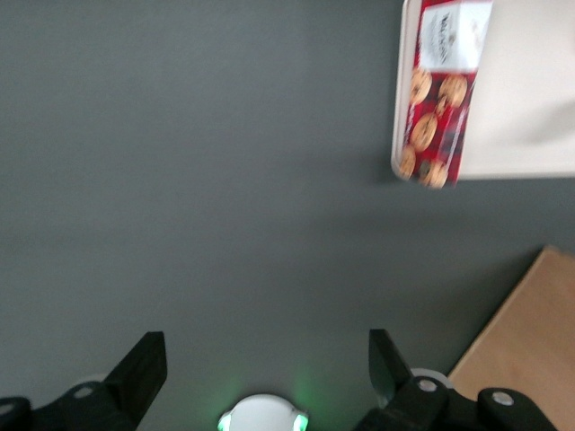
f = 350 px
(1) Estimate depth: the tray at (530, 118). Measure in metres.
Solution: 0.508 m
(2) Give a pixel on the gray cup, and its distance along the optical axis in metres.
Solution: I don't see any gray cup in this image.
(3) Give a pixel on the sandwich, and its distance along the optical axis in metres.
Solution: I don't see a sandwich.
